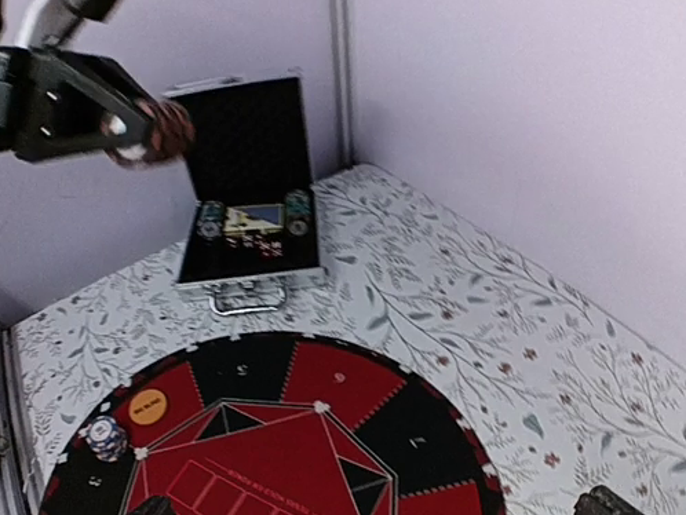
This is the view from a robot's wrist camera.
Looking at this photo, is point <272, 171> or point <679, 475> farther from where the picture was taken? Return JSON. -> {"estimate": "point <272, 171>"}
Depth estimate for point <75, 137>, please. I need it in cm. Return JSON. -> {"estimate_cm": 23.7}
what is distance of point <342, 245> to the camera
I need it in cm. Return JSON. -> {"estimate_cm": 70.5}
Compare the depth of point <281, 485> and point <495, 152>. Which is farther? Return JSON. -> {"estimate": "point <495, 152>"}
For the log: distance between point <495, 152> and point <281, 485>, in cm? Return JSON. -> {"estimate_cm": 51.0}
